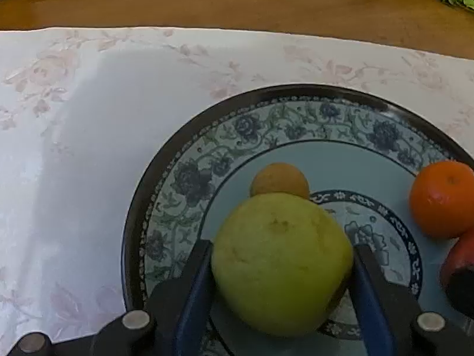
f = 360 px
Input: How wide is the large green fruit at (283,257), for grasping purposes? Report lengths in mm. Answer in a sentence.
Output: A grasp on the large green fruit at (283,257) requires a jaw opening of about 41 mm.
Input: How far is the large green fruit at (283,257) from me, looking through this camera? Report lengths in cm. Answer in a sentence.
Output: The large green fruit at (283,257) lies at roughly 9.6 cm from the camera.
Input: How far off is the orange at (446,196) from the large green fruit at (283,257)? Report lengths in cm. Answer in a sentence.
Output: The distance separating the large green fruit at (283,257) and the orange at (446,196) is roughly 8.2 cm.
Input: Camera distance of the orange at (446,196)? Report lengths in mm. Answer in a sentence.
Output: The orange at (446,196) has a depth from the camera of 139 mm.
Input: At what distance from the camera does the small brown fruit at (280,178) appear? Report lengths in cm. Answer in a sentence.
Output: The camera is separated from the small brown fruit at (280,178) by 13.6 cm.
